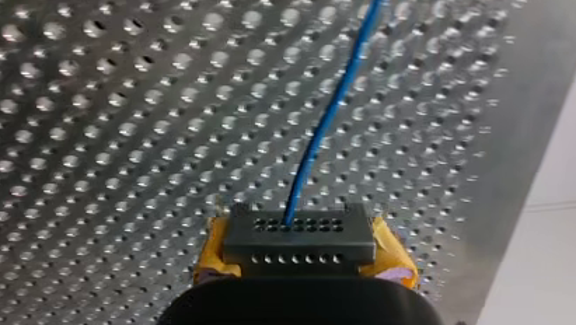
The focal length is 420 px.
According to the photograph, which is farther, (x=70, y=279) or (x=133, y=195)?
(x=70, y=279)

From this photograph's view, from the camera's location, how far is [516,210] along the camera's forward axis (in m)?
0.325

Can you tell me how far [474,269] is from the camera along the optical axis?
365 mm

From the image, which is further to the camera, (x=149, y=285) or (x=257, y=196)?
(x=149, y=285)

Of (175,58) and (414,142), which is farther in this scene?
(414,142)

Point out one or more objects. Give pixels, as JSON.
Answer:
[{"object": "blue cable", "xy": [327, 122]}]

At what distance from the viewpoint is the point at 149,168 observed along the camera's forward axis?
0.275m

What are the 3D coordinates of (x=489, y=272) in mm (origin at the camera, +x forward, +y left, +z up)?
(370, -178, -97)

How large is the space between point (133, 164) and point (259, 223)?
7.03 inches

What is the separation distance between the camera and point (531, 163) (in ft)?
0.975

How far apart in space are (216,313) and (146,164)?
0.214 m

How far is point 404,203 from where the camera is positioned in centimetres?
31.6

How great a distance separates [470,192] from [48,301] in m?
0.345

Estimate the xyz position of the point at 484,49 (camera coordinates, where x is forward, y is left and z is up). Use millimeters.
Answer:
(244, -112, 65)

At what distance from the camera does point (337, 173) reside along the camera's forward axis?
29.0cm

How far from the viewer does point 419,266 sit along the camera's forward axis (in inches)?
14.08

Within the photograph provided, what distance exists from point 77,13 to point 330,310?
0.206 meters

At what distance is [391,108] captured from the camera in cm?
26.4
